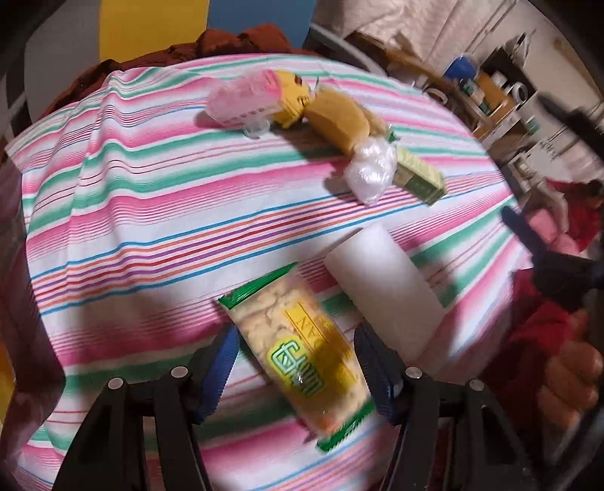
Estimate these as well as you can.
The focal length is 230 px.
(1) Which is closer to the camera if you compare pixel column 411, row 142 and pixel column 233, row 445?
Solution: pixel column 233, row 445
(2) Would you say pixel column 293, row 392 lies more than 9 inches from where the camera is? True or false?
Solution: false
(3) Pixel column 419, row 332 closer than 10 inches to the lens? True or false?
Solution: true
(4) how far away is pixel column 233, row 445 from pixel column 306, row 322
Give it in inches. Just the number.
Solution: 3.4
(5) Compute the depth of pixel column 306, row 322 in camera coordinates. Give it in inches. Just the number.
Solution: 4.8
(6) I want to know how far pixel column 237, row 370 is from the camera. Give it in inches. Just the number.
Solution: 4.8
